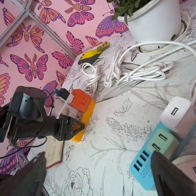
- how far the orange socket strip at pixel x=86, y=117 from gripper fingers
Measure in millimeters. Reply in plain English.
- Estimated at 321 mm.
